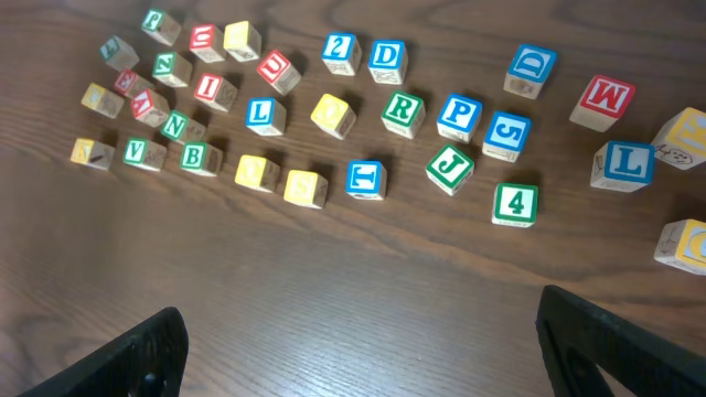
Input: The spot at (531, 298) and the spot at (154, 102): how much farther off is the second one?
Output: around 0.134 metres
